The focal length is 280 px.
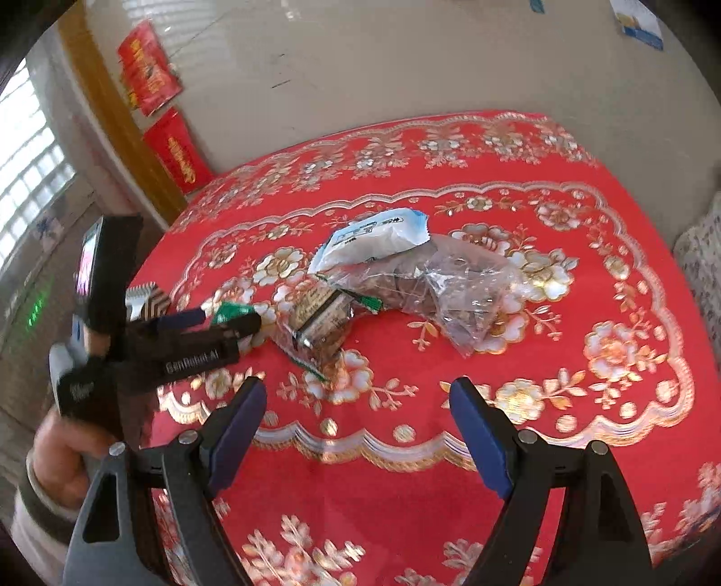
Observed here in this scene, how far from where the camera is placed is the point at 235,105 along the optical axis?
47.3 cm

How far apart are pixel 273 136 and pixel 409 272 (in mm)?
569

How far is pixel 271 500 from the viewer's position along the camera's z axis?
14.5 cm

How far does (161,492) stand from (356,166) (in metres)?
0.47

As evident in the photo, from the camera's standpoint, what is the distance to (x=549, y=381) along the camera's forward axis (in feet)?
0.46

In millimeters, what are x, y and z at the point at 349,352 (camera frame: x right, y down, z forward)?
(-6, 34, 198)

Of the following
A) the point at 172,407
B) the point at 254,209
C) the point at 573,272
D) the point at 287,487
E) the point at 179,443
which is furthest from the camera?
the point at 254,209

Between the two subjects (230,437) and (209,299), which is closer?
(230,437)

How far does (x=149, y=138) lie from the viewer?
1.714 feet

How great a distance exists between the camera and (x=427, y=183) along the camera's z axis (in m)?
0.30

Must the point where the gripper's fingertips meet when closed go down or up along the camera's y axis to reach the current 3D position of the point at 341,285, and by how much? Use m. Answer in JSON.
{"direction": "up", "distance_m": 0.050}

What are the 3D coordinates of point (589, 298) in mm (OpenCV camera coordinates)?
(176, -4, 157)

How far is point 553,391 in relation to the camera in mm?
135

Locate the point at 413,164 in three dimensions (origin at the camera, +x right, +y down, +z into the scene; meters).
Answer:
(0.076, -0.189, 0.336)

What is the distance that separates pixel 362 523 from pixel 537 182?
0.36 metres

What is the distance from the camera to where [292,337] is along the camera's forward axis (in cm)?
19.7

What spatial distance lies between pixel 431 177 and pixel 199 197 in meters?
0.56

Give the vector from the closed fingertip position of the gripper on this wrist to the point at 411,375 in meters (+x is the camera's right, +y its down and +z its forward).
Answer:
(0.034, 0.010, 0.045)

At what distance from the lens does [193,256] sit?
0.37 meters

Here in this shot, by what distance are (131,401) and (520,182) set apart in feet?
1.29

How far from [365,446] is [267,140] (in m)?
0.66

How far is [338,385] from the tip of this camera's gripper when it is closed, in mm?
60

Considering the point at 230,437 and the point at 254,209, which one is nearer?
the point at 230,437

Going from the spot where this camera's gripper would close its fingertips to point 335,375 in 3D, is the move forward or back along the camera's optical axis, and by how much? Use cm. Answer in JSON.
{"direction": "forward", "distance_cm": 6.1}

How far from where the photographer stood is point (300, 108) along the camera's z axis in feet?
1.58

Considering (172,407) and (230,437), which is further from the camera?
(172,407)

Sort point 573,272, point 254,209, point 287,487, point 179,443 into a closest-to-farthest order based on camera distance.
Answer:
point 179,443, point 287,487, point 573,272, point 254,209
